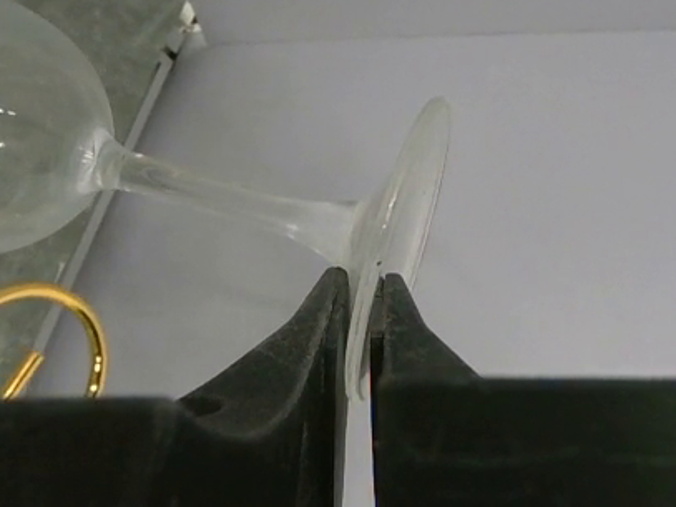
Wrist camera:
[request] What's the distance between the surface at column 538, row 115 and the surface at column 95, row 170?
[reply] roughly 352 mm
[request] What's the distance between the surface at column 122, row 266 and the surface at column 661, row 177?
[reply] roughly 411 mm
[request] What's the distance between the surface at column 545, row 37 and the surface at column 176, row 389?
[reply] roughly 371 mm
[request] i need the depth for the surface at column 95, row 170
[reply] roughly 165 mm
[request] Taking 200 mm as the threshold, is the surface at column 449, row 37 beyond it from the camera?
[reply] yes
